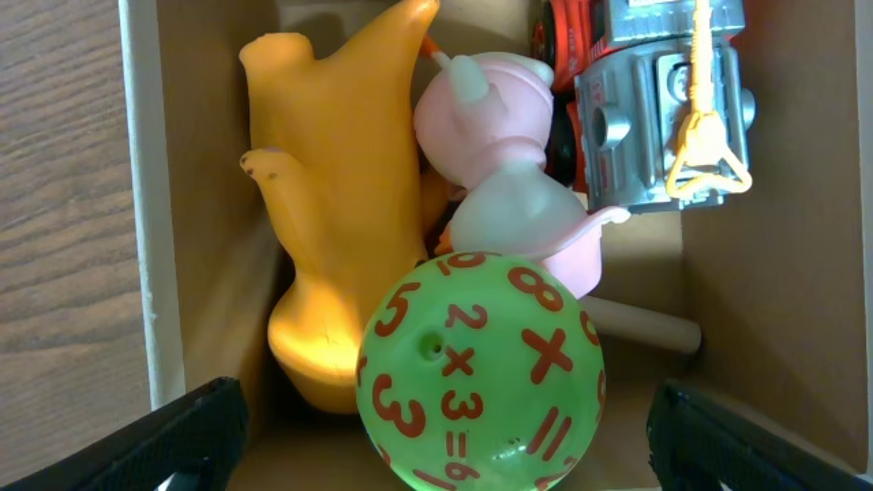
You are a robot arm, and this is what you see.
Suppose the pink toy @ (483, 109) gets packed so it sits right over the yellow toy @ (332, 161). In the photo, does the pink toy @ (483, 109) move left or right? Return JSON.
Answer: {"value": "left"}
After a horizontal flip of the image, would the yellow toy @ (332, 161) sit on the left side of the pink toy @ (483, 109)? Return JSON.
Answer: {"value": "no"}
